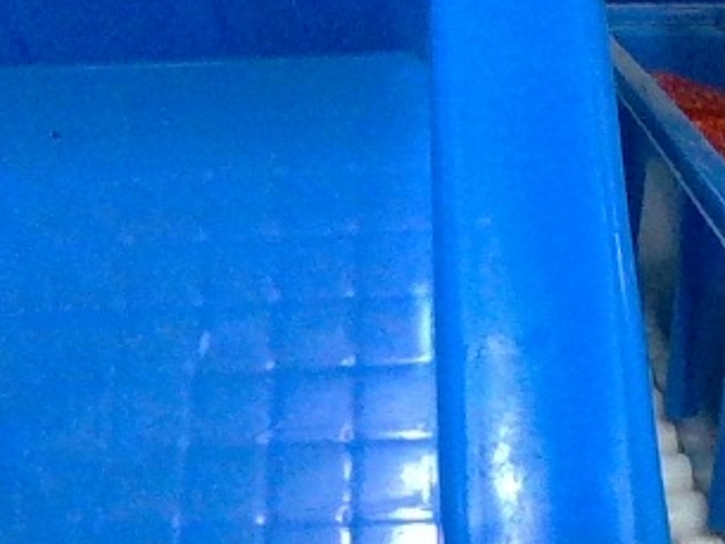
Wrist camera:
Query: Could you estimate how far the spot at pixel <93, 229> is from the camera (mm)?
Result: 289 mm
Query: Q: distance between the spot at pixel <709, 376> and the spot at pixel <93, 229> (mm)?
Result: 285 mm
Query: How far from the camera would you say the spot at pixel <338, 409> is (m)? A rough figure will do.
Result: 0.25 m
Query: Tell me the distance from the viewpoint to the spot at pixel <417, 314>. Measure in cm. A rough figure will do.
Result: 27 cm
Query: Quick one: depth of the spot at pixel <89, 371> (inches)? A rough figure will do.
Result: 10 in
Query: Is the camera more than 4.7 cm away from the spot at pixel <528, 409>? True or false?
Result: True
